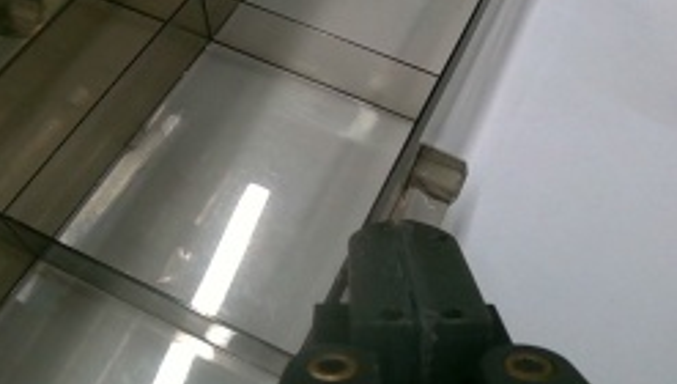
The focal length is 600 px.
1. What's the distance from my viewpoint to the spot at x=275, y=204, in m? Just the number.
0.139
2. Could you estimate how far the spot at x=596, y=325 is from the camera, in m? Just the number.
0.126
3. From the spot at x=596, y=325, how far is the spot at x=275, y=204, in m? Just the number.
0.076
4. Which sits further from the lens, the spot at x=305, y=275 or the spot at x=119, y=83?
spot at x=119, y=83
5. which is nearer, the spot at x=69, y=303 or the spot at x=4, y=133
spot at x=69, y=303
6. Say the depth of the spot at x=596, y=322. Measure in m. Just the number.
0.126
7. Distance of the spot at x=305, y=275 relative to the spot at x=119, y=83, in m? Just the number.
0.072
